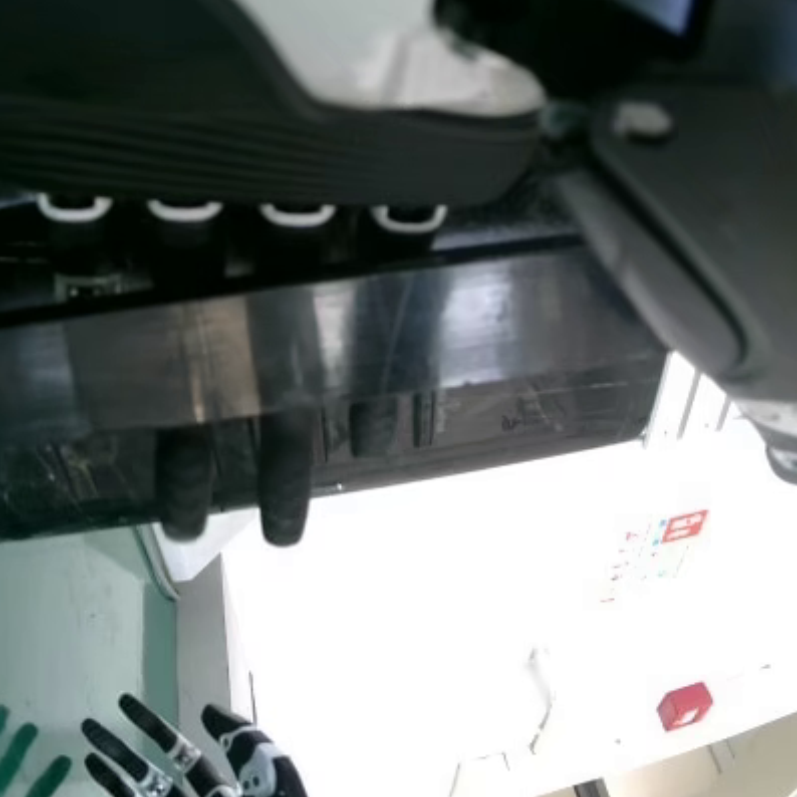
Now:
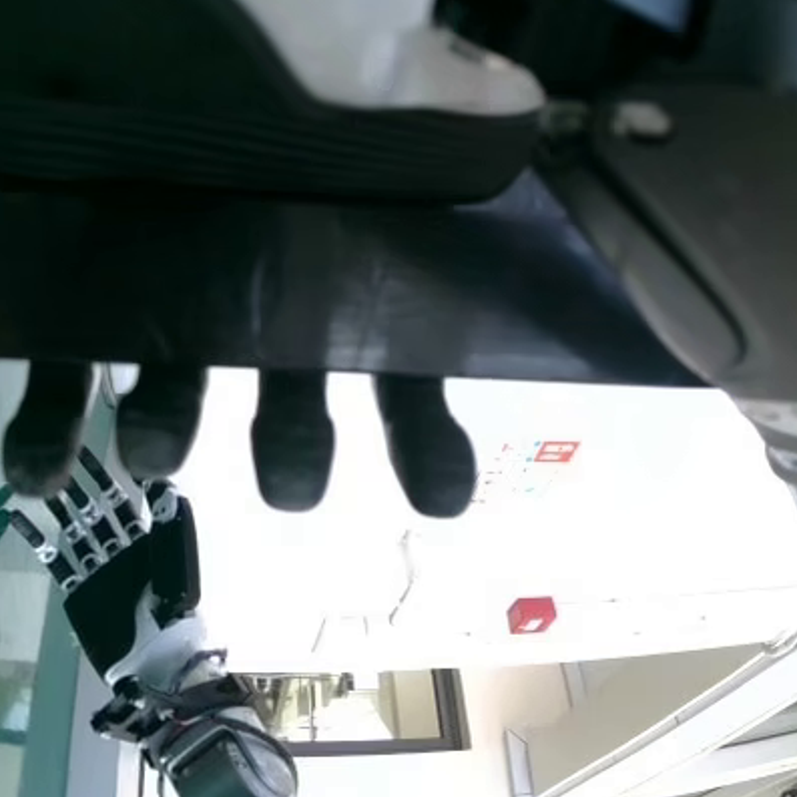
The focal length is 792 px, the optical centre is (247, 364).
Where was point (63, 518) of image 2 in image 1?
[119, 795]
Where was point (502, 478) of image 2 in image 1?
[630, 569]
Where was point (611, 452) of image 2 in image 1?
[743, 511]
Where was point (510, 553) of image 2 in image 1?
[650, 646]
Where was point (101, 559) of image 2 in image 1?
out of view
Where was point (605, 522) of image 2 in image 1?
[746, 587]
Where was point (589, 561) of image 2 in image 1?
[735, 632]
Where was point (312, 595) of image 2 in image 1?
[439, 741]
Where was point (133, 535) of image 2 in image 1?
out of view
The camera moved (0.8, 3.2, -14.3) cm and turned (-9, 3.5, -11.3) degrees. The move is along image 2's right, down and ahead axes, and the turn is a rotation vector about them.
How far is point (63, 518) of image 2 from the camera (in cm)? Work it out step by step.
In image 1: (119, 795)
Lens distortion: too large to triangulate
Depth by eye ≈ 49.2 cm
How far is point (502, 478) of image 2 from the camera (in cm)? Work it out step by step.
In image 1: (630, 569)
Lens distortion: too large to triangulate
Depth by eye ≈ 113.9 cm
